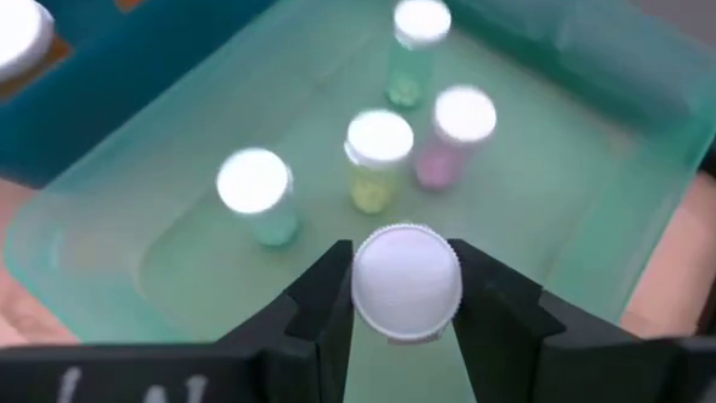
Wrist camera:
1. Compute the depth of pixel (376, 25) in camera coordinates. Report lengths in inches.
About 9.6 inches.
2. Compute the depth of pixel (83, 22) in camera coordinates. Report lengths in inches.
About 9.4 inches.
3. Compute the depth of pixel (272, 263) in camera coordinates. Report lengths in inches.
About 7.5 inches.
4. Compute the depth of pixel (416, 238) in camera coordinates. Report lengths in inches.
About 3.7 inches.
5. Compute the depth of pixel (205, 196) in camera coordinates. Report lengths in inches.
About 8.0 inches.
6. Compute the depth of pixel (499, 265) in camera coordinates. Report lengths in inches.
About 3.5 inches.
